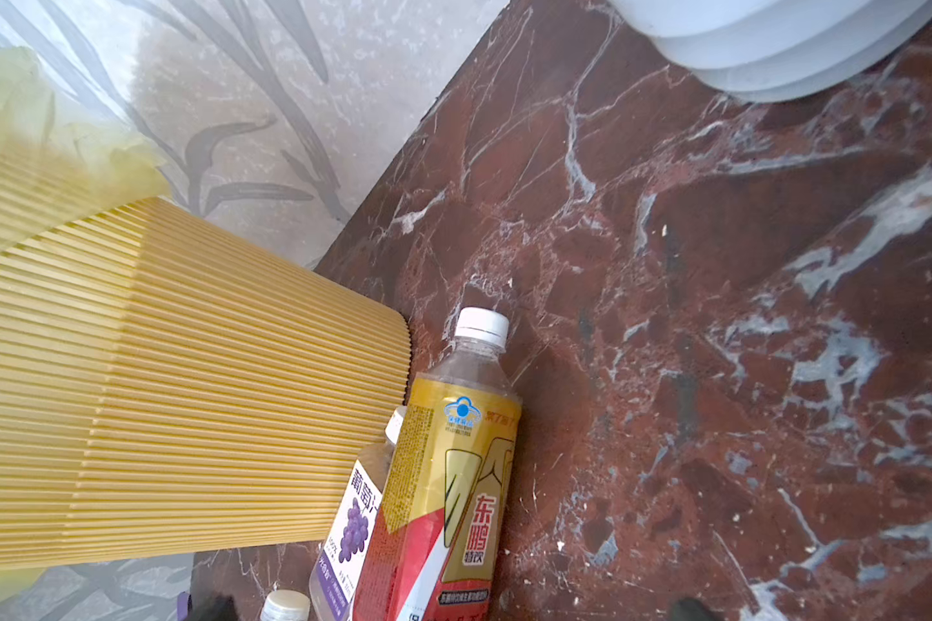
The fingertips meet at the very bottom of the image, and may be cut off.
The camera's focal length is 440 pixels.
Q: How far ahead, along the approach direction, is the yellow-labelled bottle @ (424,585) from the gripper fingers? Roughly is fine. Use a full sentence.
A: To be level with the yellow-labelled bottle @ (424,585), the gripper must still advance 0.09 m.
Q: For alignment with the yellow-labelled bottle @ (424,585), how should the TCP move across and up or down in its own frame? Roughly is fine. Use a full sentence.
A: In the end effector's frame, pointing the fingers straight at the yellow-labelled bottle @ (424,585) calls for a shift of 0.01 m to the left and 0.10 m down.
